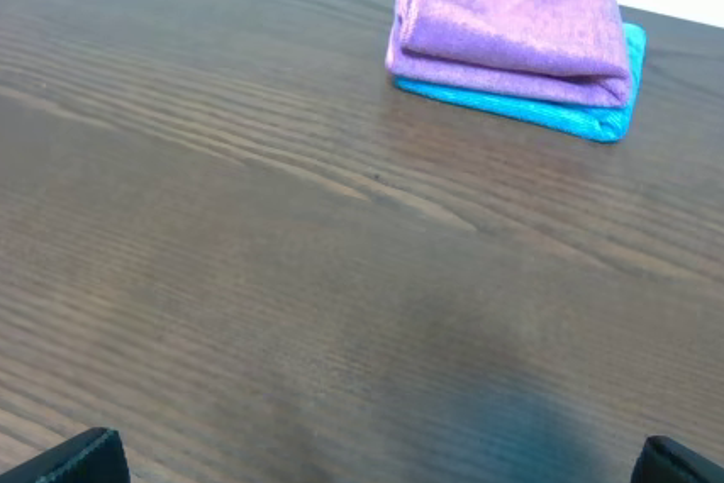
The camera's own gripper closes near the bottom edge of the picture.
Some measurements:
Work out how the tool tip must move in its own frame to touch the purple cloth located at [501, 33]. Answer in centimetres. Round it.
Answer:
Go 8 centimetres right, 5 centimetres up and 29 centimetres forward.
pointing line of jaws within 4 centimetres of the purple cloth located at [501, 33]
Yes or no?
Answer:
no
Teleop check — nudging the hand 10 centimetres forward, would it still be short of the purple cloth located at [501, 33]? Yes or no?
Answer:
yes
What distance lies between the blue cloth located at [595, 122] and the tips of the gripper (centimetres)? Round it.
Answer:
My estimate: 32 centimetres.
